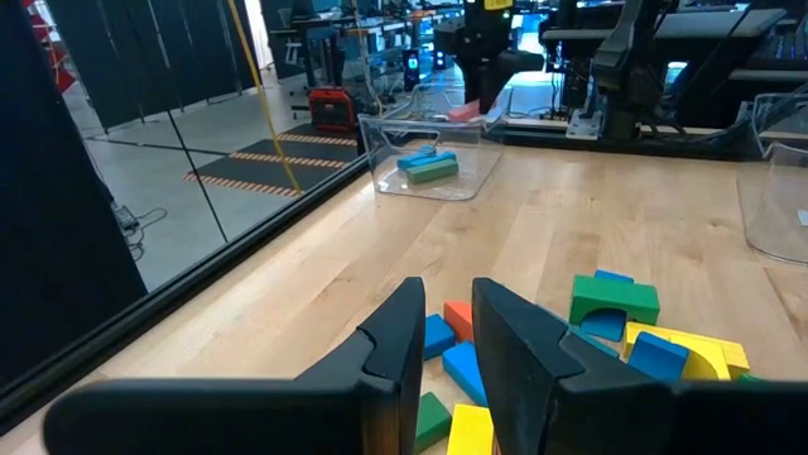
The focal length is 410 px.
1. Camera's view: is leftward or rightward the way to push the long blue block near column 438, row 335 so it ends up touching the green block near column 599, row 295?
rightward
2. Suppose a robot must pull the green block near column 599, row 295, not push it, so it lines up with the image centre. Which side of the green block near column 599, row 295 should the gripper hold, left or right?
left
